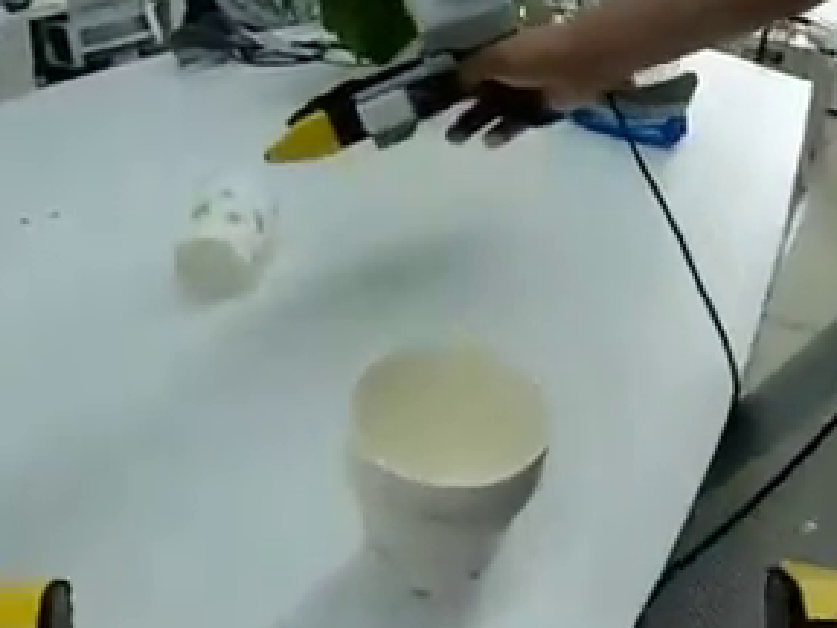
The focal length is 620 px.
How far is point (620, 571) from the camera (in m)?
0.269
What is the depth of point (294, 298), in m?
0.448
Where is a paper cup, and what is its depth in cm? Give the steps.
Position in the image: (449, 428)
Opposite edges: (353, 469), (539, 469)
Span in pixels = 539 - 353 = 186 px
Physical span: about 6.3 cm
Distance from the camera = focal length * physical span / span in pixels = 620 * 6.3 / 186 = 21.0 cm
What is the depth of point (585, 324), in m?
0.440
